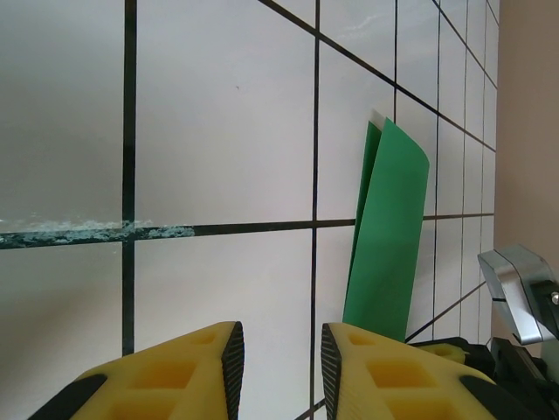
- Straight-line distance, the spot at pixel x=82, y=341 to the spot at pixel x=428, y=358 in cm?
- ~9.2 cm
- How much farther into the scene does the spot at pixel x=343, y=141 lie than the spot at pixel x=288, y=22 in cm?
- ~3.9 cm
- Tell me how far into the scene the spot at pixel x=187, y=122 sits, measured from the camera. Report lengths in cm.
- ~12.4 cm
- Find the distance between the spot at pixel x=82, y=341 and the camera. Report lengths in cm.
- ~9.9 cm
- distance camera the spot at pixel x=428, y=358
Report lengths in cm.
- ~7.0 cm
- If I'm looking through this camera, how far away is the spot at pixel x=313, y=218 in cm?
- ~18.2 cm
